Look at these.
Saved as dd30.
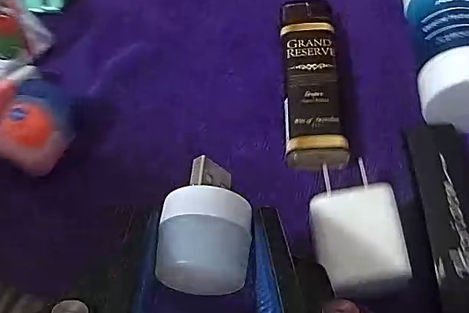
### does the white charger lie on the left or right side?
right

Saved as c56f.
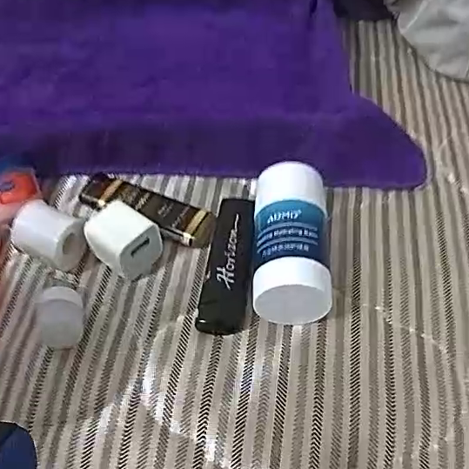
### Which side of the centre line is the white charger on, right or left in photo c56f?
left

